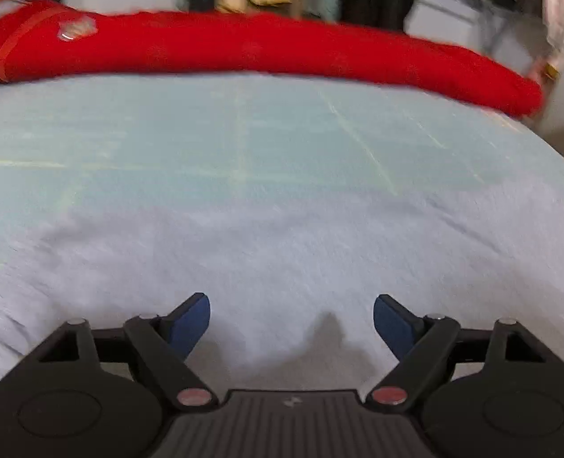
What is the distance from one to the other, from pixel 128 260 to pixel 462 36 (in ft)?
9.96

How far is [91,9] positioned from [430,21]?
2.62 metres

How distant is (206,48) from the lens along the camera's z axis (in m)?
0.61

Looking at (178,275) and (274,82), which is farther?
(274,82)

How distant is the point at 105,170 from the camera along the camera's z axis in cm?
29.9

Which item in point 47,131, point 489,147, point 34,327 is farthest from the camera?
point 489,147

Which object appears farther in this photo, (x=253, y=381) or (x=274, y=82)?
(x=274, y=82)

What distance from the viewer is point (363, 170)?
1.182 feet

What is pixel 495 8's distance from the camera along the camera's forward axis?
1.77m

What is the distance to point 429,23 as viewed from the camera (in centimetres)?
210.3

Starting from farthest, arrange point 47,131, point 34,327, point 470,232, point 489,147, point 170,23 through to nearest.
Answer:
point 170,23 > point 489,147 > point 47,131 > point 470,232 > point 34,327

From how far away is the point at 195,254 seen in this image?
221mm

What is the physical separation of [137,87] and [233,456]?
0.62 metres

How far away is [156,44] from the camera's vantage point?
0.58 m

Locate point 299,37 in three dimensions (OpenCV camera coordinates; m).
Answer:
(0.037, -0.429, 0.654)

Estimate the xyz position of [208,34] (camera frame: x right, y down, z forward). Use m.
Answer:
(-0.160, -0.416, 0.612)

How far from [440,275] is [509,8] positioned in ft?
8.85

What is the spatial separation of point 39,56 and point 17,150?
1.445 feet

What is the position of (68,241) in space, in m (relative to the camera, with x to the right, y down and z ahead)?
(-0.165, 0.010, 0.216)

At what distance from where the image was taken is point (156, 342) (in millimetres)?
81

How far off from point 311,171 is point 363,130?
17.5cm

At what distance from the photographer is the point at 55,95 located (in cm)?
48.3

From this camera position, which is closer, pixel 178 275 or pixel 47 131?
pixel 178 275
